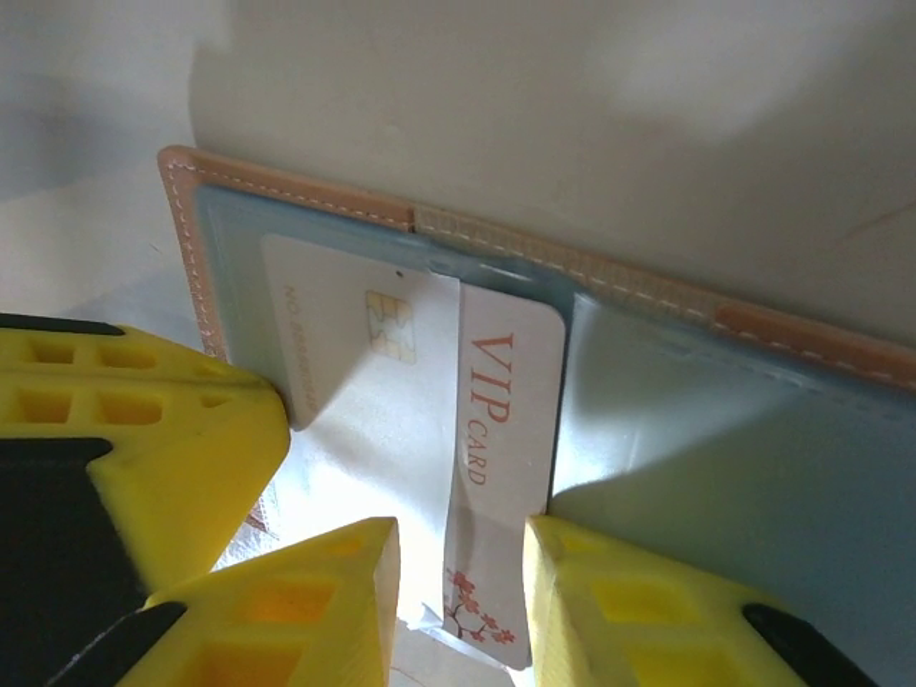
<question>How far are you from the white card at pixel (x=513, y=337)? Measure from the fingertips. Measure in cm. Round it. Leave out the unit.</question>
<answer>4</answer>
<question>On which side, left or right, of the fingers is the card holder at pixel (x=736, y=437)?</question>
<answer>right</answer>
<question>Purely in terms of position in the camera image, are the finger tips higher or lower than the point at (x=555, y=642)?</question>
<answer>higher</answer>
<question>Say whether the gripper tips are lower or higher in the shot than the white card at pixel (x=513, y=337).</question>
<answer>lower</answer>
